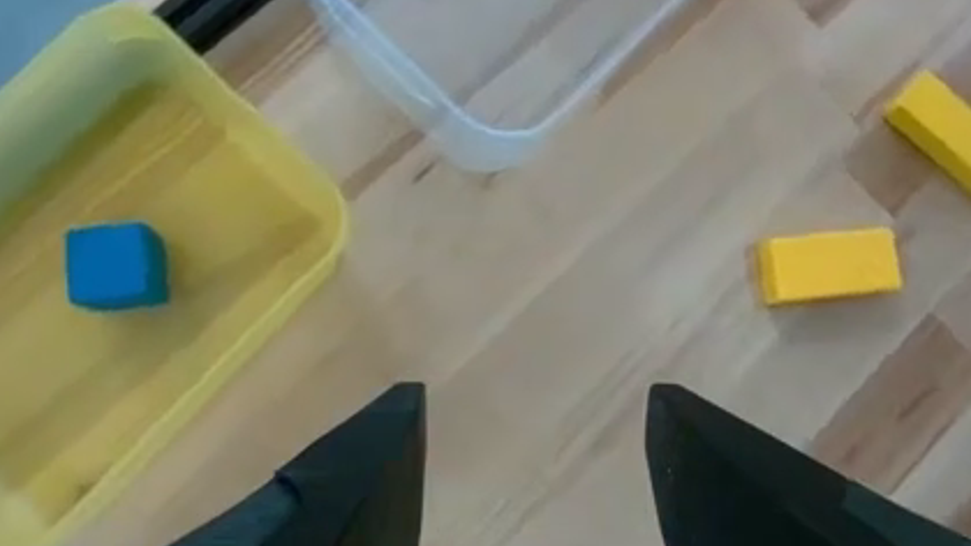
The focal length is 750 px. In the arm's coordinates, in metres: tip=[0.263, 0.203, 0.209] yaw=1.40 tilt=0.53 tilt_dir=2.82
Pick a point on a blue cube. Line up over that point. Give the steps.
Blue cube: at (114, 251)
Where the gripper would land: (463, 422)
Error right in the picture ~ -0.138 m
Error up in the picture ~ 0.065 m
Picture right, in the arm's axes = (cos(yaw), sin(yaw)) = (cos(1.40), sin(1.40)) = (0.170, 0.985)
Picture up, in the arm's axes = (-sin(yaw), cos(yaw)) = (-0.985, 0.170)
Move = error right * picture right + error up * picture up = -0.138 * (0.170, 0.985) + 0.065 * (-0.985, 0.170) = (-0.087, -0.125) m
New position = tip + move = (0.263, 0.203) + (-0.087, -0.125) = (0.176, 0.078) m
Length of the move = sqrt((-0.087)**2 + (-0.125)**2) = 0.152 m
Lined up to begin with (within 0.02 m)? 0.152 >= 0.02, so no
